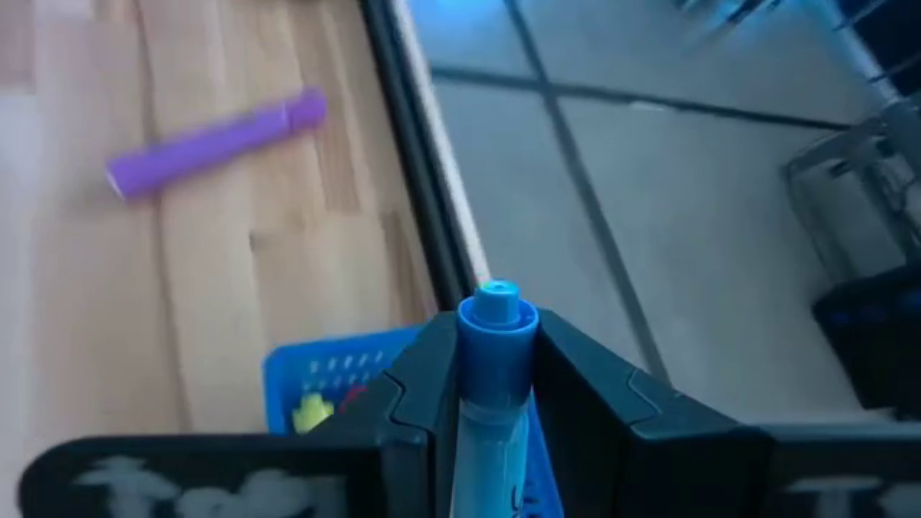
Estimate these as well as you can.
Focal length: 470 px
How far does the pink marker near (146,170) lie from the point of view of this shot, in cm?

22.0 cm

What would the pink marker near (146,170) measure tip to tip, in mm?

117 mm

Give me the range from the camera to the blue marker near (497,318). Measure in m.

0.096 m

